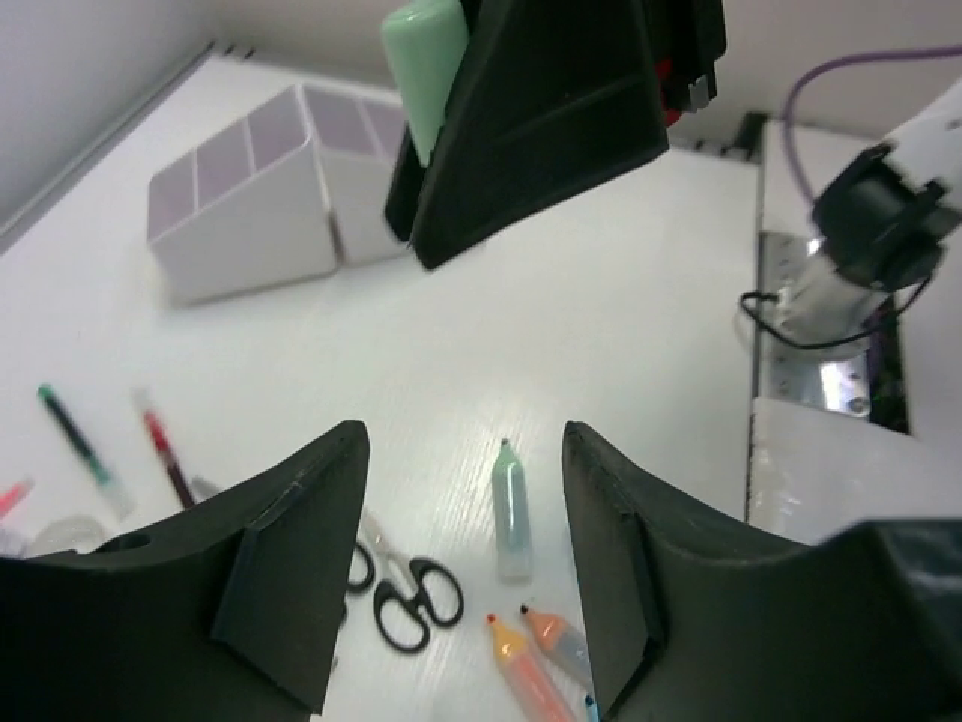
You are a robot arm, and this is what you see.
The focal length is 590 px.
Sideways, where's the white organiser seen at (242, 211) compared to the fingertips? [cm] Tell me briefly. -> For the white organiser seen at (242, 211): 18.5 centimeters left.
Determine how far the end effector tips are from the green highlighter seen at (426, 33). [cm] Tell me briefly. -> approx 10.0 centimeters
After going 47 centimeters forward, am I still short of the white organiser seen at (242, 211)? -> no
Lateral shift needed to align the end effector with the orange highlighter seen at (535, 692)? [cm] Answer in a sentence. -> I'd say 3.6 centimeters right.
